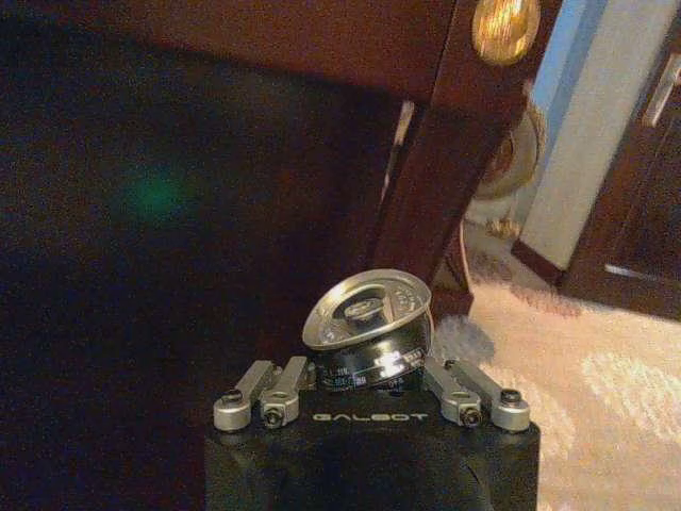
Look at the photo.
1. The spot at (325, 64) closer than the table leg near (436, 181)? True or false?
true
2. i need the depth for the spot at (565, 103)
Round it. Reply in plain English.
Relative to the camera, the spot at (565, 103) sits at a depth of 2.5 m.
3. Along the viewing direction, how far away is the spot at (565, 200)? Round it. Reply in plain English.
From where the picture was taken, the spot at (565, 200) is about 2.0 m away.
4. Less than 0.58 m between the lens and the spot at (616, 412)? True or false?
false
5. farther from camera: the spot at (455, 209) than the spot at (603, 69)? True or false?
false
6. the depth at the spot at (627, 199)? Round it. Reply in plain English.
From where the picture was taken, the spot at (627, 199) is about 1.7 m away.
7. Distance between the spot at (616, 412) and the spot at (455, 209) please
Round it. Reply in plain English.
Measured point to point, the spot at (616, 412) and the spot at (455, 209) are 1.1 m apart.
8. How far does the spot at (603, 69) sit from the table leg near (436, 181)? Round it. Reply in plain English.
From the table leg near (436, 181) to the spot at (603, 69) it is 2.1 m.
